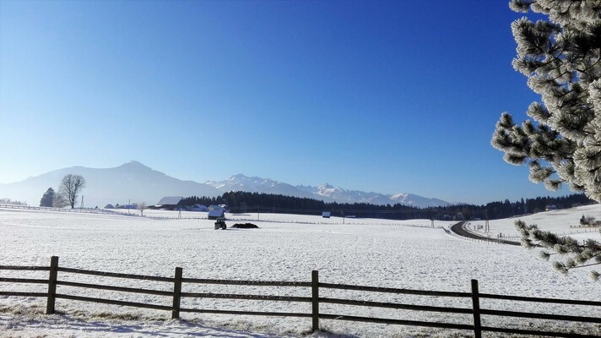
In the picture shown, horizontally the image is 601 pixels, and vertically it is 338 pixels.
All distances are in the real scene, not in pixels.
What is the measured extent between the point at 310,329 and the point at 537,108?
841 cm

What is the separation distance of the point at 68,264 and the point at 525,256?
137 feet

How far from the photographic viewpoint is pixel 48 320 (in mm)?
10336

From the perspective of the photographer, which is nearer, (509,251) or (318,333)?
(318,333)

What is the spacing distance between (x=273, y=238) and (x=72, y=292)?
33716mm

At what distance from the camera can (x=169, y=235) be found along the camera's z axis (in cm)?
4694

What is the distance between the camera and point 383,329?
36.0ft

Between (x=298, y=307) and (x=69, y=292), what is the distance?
385 inches

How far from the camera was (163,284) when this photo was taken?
16.8m

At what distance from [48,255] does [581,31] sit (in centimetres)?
2998

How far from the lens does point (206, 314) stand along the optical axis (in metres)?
11.7

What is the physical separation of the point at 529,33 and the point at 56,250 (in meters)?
32.5

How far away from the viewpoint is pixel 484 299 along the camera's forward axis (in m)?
16.2

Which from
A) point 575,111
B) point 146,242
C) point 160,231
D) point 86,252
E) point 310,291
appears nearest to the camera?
point 575,111

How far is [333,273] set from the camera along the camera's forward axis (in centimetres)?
2150

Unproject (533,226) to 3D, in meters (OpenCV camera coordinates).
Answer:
(6.22, 1.55, 8.87)

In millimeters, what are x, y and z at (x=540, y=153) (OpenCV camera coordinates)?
(5604, -364, 7742)

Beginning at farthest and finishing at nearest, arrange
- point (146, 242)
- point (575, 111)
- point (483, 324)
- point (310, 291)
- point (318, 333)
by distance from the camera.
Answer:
point (146, 242)
point (310, 291)
point (483, 324)
point (318, 333)
point (575, 111)

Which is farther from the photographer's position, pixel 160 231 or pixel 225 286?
pixel 160 231

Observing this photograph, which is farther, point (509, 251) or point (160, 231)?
point (160, 231)

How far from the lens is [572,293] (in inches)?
713

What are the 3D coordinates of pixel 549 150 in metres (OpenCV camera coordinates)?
(5.74, -0.42, 7.66)

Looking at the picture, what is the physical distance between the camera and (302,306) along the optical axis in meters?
14.0
